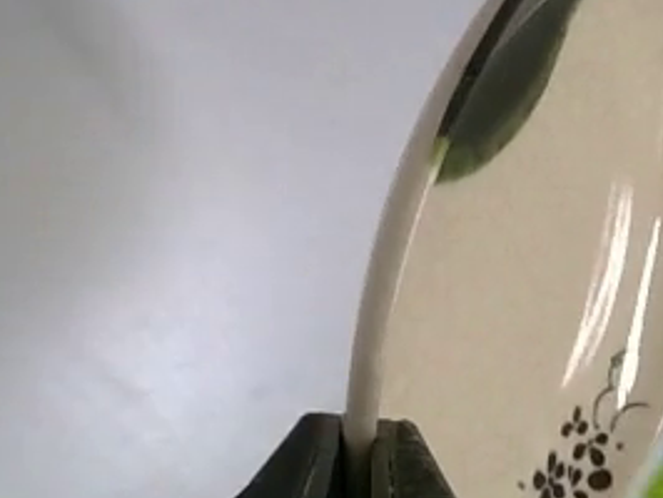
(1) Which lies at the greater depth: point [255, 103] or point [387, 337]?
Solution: Point [255, 103] is deeper.
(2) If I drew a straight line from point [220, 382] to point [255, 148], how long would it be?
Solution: That's roughly 8.1 centimetres.
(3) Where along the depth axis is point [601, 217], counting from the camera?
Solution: Point [601, 217] sits about 18.9 centimetres away.
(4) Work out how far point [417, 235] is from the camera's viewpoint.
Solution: Looks like 15.2 centimetres.
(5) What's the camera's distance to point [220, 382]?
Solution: That's 33.9 centimetres.
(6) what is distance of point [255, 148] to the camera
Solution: I'd estimate 34.0 centimetres.
